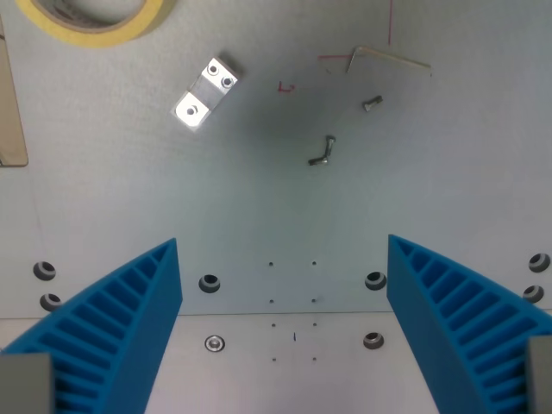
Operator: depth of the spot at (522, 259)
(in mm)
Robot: About 441 mm.
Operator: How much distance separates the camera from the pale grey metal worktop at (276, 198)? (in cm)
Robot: About 41.5 cm from the camera.
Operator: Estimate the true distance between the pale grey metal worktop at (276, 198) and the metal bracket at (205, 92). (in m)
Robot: That's roughly 0.102 m.
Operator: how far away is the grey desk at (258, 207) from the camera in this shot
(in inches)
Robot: The grey desk at (258, 207) sits about 16.5 in away.
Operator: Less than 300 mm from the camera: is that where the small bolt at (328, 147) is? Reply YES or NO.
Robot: NO
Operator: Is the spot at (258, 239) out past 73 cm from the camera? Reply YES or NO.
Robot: NO
